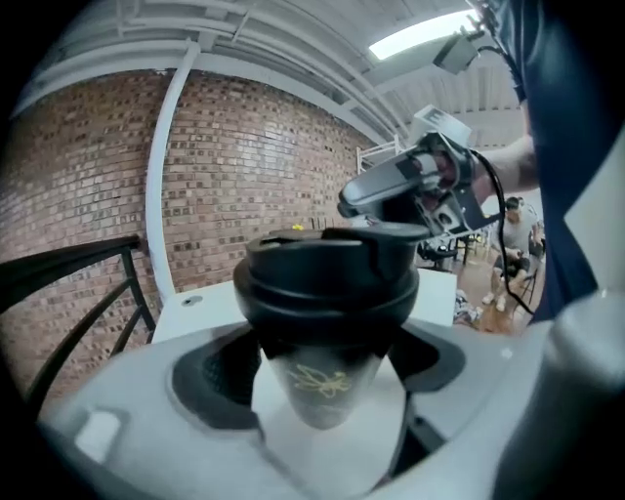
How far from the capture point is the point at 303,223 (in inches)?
55.95

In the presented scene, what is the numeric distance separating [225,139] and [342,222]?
1465mm

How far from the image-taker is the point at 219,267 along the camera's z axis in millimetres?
966

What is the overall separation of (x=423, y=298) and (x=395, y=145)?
1.839 m

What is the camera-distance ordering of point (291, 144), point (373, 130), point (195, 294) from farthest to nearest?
point (373, 130)
point (291, 144)
point (195, 294)

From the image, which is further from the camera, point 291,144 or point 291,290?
point 291,144

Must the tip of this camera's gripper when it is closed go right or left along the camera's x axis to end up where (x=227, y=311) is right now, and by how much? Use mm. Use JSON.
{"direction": "left", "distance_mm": 230}

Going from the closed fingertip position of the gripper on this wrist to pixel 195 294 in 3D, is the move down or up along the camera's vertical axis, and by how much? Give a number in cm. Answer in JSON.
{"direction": "down", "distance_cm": 9.2}

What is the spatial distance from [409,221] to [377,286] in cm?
15.9

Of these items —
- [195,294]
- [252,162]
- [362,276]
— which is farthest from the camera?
[252,162]

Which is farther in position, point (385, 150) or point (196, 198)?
point (385, 150)

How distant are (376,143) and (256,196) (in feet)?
7.728

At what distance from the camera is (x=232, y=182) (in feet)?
3.140

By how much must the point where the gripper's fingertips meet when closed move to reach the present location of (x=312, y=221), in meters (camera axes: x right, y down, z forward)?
(-0.059, -0.328, 1.383)

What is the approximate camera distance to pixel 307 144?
1.323 meters

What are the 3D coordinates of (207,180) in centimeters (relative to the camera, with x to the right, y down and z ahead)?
(-77.8, -47.8, 83.9)

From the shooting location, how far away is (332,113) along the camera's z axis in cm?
146.5

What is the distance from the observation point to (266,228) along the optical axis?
1.181 m

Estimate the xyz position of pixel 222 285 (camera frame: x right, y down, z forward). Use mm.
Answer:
(-324, 128, 438)

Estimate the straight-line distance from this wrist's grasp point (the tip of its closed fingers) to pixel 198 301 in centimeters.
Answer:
42.3

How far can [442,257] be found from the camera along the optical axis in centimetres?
176.8

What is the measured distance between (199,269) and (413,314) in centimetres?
120.9

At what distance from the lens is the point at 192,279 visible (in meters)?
0.844

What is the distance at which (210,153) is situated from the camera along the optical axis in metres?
0.810

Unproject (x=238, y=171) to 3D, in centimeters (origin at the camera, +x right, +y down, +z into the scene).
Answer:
(-60.6, -58.6, 97.1)

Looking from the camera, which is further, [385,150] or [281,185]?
[385,150]

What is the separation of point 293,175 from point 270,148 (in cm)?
31.6
